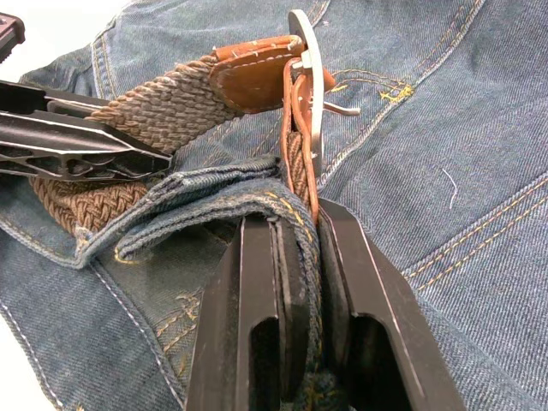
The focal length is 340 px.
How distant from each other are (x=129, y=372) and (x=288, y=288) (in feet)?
0.25

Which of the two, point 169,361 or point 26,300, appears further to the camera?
point 26,300

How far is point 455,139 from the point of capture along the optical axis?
14.8cm

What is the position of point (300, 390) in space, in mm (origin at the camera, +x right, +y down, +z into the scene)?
(5, 36, 63)

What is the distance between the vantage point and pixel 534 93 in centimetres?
15.5

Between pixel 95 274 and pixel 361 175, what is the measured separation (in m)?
0.12

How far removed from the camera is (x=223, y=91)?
0.403 feet

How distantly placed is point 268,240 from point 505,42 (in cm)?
18.1

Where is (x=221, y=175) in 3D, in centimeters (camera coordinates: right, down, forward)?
(-1.5, -0.7, 9.5)

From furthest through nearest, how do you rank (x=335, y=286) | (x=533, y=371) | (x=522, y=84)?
(x=522, y=84)
(x=533, y=371)
(x=335, y=286)

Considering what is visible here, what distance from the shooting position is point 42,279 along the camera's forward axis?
0.479ft

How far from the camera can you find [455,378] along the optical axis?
0.252 ft

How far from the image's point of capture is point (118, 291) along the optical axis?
12.8 centimetres

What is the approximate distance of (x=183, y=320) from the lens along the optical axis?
111 millimetres

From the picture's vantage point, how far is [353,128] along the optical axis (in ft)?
0.52

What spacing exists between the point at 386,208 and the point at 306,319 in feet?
0.27

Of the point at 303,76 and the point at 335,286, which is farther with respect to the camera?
the point at 303,76
